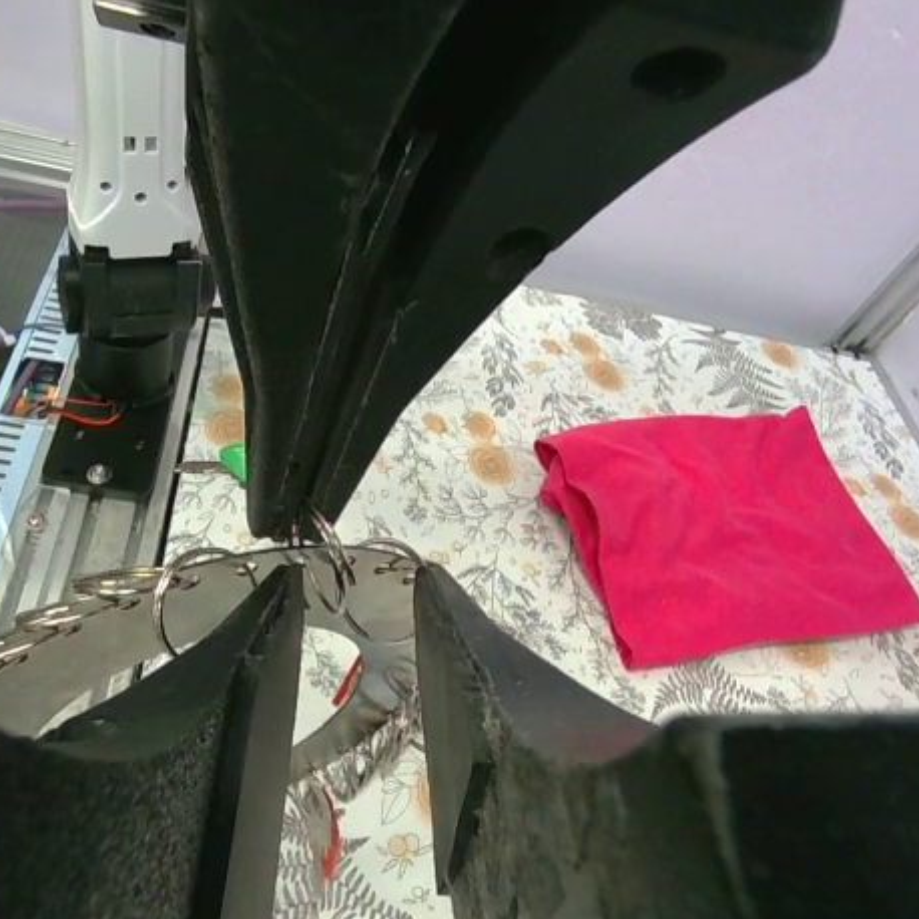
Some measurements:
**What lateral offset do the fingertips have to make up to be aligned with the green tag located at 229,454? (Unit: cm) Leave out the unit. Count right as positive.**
-9.3

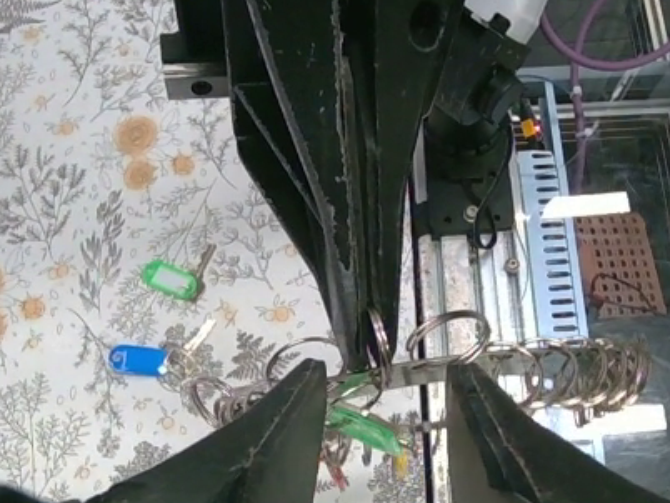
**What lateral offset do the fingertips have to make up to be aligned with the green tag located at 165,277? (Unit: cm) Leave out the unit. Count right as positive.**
-18.7

